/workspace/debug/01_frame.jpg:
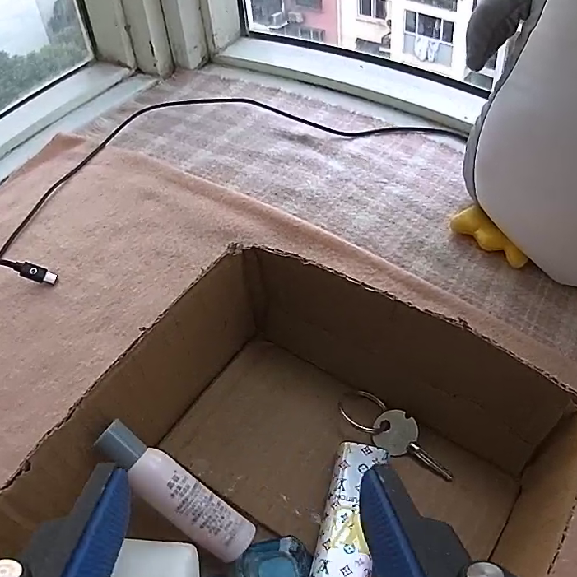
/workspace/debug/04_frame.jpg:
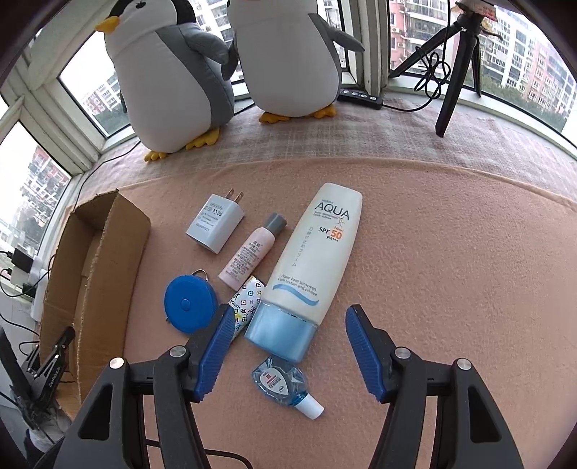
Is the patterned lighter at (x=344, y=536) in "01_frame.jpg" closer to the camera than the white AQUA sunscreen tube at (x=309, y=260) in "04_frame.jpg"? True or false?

false

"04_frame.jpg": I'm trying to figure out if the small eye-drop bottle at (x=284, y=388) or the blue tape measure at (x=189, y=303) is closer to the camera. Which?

the small eye-drop bottle

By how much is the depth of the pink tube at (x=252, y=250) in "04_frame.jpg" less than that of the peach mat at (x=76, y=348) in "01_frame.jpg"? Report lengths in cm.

10.8 centimeters

